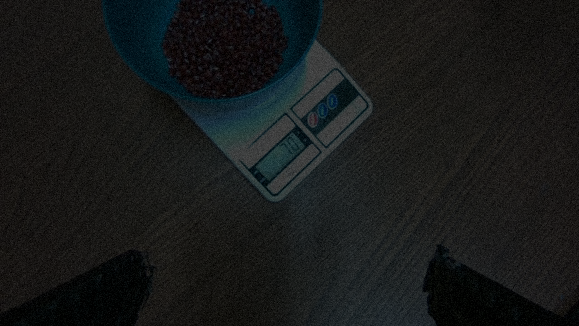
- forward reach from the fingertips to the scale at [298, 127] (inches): 8.5
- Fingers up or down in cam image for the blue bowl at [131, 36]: up
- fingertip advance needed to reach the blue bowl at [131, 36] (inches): 7.4
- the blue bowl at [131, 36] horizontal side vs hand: left
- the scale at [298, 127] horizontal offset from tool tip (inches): 0.3 to the right
